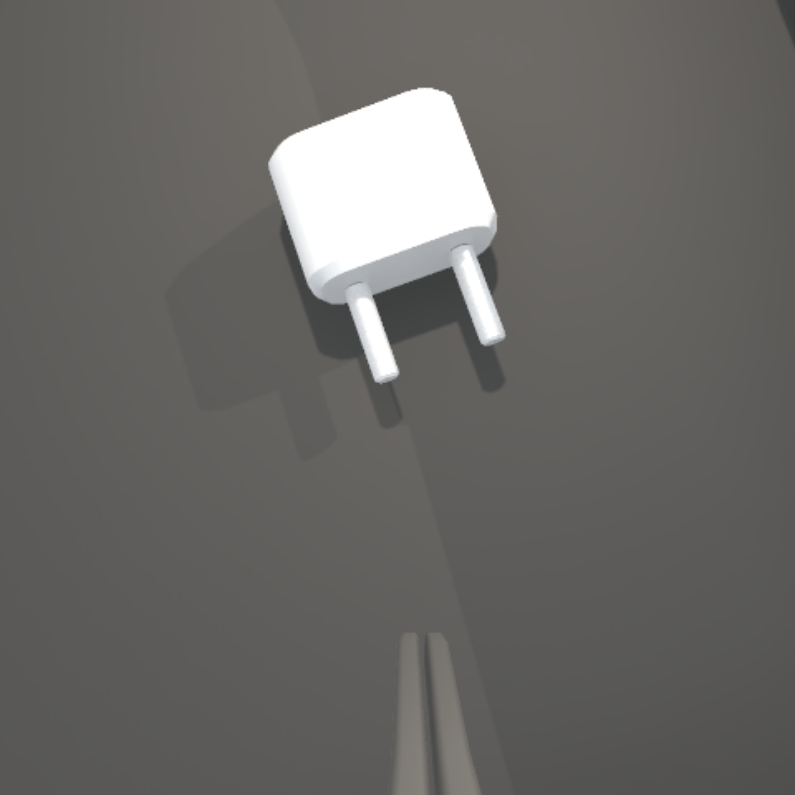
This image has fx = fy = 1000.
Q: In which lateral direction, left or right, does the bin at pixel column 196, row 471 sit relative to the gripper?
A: left
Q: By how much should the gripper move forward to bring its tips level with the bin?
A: 5.6 cm
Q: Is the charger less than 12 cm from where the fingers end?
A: yes
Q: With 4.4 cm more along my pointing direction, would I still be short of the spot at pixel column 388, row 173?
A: yes
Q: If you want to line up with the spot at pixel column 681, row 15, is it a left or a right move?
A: right
